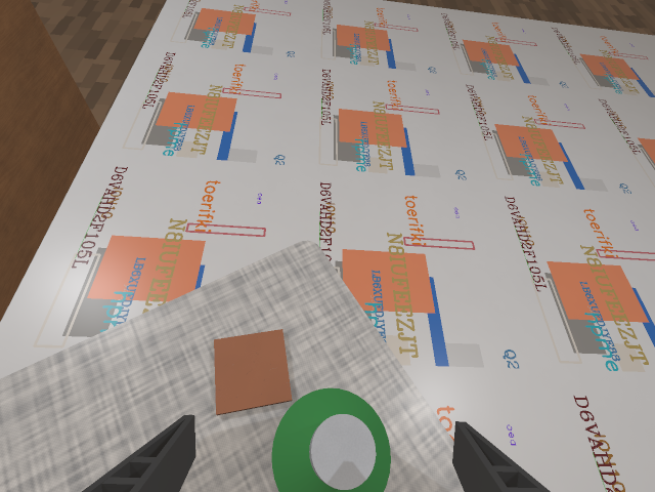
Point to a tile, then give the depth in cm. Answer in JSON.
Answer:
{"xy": [251, 371], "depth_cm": 29.9}

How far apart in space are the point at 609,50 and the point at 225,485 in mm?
982

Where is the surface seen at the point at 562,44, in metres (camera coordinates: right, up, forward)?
(0.475, 0.407, 0.698)

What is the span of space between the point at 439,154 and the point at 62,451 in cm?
50.8

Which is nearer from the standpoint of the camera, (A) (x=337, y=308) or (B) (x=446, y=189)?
(A) (x=337, y=308)

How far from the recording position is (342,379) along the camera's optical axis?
310mm

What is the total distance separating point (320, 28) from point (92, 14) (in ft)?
6.756

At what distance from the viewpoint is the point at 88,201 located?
1.245 feet

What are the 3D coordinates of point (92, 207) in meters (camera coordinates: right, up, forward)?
(-0.256, 0.042, 0.376)

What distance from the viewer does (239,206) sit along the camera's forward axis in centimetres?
39.9

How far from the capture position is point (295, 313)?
33.8cm

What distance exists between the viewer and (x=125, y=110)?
46.0 cm

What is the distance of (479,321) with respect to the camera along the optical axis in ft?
1.169

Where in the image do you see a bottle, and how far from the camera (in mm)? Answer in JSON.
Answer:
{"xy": [331, 445], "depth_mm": 159}

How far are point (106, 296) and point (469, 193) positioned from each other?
42.9 cm

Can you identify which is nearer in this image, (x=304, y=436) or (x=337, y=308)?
(x=304, y=436)

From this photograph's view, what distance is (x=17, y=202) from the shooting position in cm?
72.3

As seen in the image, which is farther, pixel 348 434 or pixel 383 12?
pixel 383 12

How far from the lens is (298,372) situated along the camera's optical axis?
0.309 m
